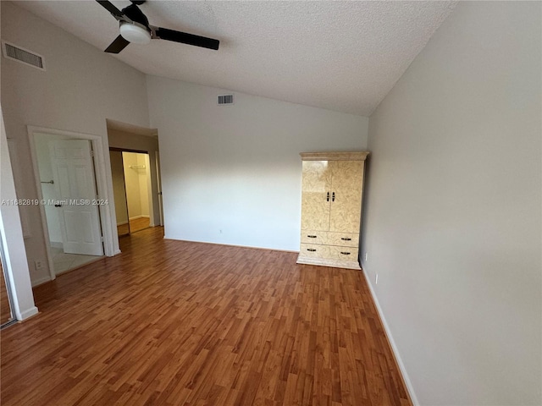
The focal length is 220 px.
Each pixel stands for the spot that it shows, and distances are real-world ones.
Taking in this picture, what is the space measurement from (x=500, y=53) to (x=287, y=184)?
11.2 ft

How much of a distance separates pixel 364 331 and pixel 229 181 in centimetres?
340

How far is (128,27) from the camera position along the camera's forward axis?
1841 mm

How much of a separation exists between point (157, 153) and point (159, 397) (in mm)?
5783

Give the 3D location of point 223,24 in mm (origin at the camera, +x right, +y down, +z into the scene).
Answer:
(-402, -1533, 1890)

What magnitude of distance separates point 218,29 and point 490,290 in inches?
102

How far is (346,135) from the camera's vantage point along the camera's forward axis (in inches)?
153

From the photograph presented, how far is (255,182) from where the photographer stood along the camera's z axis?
14.3 ft

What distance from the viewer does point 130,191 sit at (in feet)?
22.6

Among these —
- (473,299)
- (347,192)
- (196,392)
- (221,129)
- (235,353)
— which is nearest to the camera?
(473,299)

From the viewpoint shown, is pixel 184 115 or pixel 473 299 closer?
pixel 473 299

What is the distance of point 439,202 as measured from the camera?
1.26m

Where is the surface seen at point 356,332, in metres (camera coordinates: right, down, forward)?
(0.83, 1.26, 2.15)

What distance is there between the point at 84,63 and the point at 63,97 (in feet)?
2.19

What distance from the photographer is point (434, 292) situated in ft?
4.24

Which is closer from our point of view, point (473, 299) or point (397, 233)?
point (473, 299)

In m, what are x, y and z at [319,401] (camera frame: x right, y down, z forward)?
(0.33, 1.35, 1.50)

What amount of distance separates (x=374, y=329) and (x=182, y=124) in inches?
185

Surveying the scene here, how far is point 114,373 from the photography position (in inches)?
66.8

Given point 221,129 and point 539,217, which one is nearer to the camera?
point 539,217

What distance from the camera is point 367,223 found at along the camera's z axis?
3.50 meters

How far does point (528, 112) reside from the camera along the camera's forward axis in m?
0.71

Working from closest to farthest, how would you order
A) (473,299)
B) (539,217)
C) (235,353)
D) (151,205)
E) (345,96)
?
(539,217) → (473,299) → (235,353) → (345,96) → (151,205)
